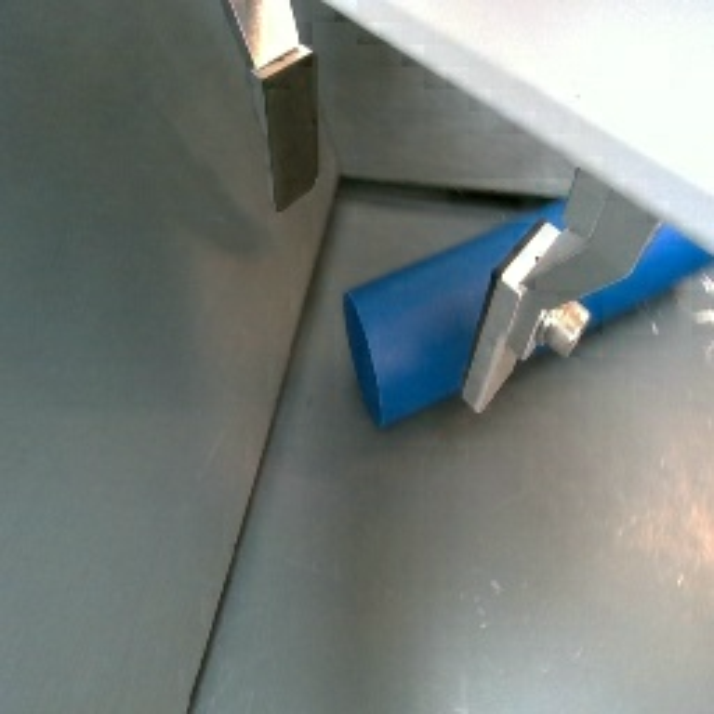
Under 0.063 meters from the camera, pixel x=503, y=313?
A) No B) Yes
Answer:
A
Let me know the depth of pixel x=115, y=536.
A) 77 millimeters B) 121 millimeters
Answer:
B
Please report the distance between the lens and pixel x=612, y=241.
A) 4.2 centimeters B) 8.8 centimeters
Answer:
B
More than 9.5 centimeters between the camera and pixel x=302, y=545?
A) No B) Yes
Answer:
B
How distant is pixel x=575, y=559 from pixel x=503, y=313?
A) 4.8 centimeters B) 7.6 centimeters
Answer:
B
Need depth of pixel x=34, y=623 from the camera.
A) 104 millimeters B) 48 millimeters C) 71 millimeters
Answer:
A
